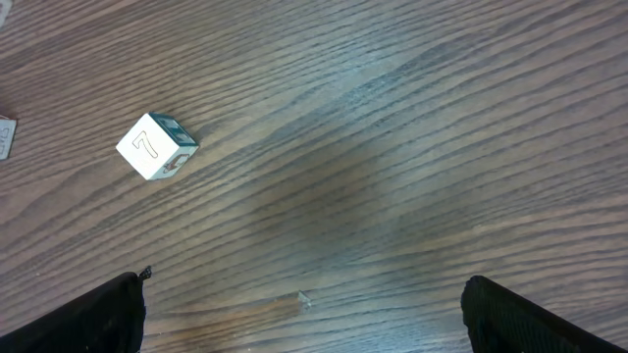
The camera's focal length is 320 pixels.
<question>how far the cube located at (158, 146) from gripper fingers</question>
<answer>The gap is 0.14 m.</answer>
